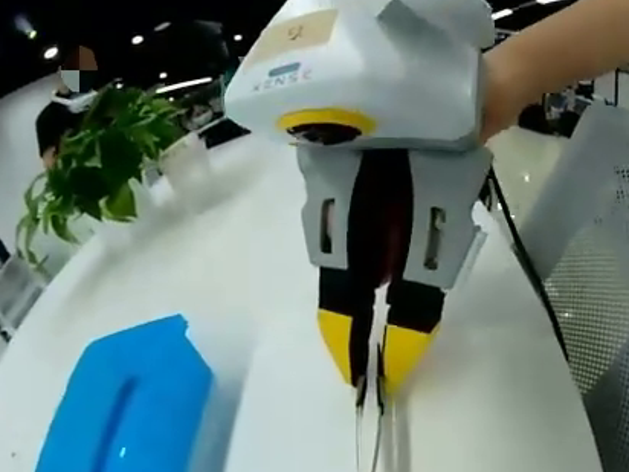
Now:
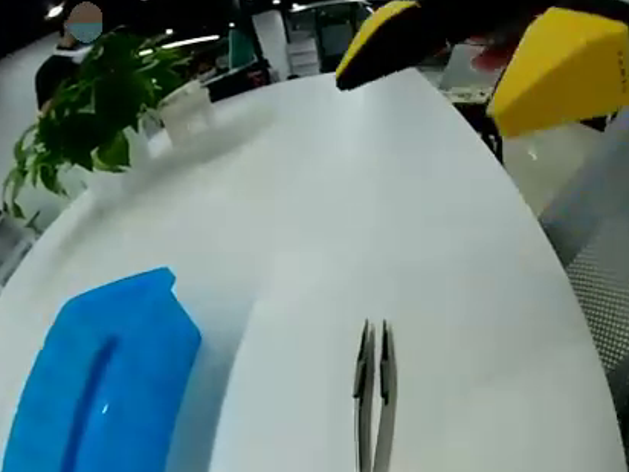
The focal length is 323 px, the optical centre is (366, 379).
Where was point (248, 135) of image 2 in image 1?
[245, 182]
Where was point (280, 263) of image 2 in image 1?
[279, 307]
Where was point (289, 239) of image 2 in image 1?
[286, 284]
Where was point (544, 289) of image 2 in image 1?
[517, 311]
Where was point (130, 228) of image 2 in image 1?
[140, 275]
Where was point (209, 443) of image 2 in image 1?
[222, 466]
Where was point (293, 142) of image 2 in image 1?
[288, 189]
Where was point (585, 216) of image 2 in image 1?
[556, 236]
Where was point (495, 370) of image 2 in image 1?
[470, 389]
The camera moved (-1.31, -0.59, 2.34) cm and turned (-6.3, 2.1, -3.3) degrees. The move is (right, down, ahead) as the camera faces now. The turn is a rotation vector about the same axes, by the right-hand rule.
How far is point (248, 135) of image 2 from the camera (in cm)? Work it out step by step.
In image 1: (245, 182)
Lens distortion: too large to triangulate
Estimated depth: about 42.2 cm
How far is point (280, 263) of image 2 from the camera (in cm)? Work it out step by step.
In image 1: (279, 307)
Lens distortion: too large to triangulate
Estimated depth: about 21.2 cm
